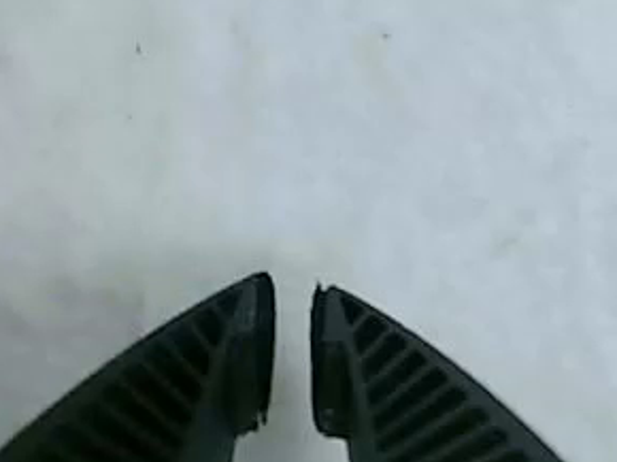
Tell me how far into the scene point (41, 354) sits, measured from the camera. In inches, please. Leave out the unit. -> 6.5
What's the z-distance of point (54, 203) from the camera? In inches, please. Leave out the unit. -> 6.6
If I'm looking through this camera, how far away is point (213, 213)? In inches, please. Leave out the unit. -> 6.6
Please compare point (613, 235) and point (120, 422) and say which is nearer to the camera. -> point (120, 422)
